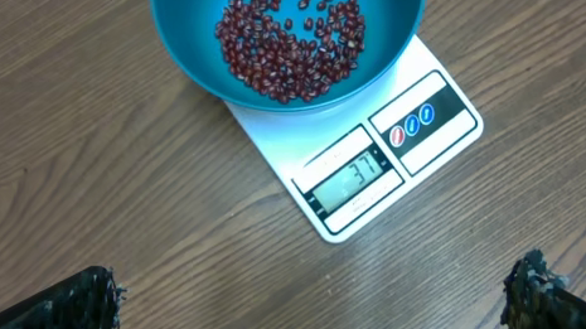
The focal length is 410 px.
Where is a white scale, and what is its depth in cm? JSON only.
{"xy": [352, 153], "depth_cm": 30.7}
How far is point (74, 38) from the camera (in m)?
0.357
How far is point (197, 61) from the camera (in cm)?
27.0
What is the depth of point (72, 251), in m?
0.318
